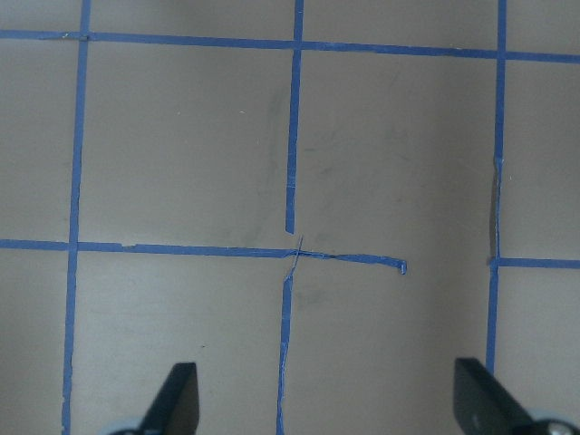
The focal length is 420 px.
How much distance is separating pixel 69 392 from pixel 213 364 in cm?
16.7

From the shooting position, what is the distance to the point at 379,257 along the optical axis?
483 mm

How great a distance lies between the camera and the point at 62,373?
47.7 centimetres

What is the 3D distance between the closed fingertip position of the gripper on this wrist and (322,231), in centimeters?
32.5

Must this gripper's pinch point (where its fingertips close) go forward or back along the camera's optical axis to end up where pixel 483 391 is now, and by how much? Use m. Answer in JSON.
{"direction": "back", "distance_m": 0.038}

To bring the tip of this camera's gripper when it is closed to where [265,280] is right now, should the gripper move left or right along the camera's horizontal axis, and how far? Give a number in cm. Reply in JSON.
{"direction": "left", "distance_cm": 4.1}

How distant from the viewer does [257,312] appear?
48.1cm

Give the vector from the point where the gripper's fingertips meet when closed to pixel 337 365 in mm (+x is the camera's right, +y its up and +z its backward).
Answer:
(41, -110, -322)

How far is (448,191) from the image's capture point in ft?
1.590

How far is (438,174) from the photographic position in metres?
0.484

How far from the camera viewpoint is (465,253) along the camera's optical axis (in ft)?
1.592

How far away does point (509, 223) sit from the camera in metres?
0.486

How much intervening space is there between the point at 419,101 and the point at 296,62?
148 millimetres

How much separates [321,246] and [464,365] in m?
0.345

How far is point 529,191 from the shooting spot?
486 mm

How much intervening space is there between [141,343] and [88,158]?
219 mm

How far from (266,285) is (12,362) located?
0.991 ft

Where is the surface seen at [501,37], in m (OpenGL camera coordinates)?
(0.244, 0.210, -0.486)

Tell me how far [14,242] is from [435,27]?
54.0cm

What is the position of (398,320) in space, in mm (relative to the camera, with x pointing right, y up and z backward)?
(123, -116, -484)

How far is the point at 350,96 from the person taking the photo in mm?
482

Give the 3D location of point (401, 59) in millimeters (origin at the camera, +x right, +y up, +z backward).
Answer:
(126, 184, -483)
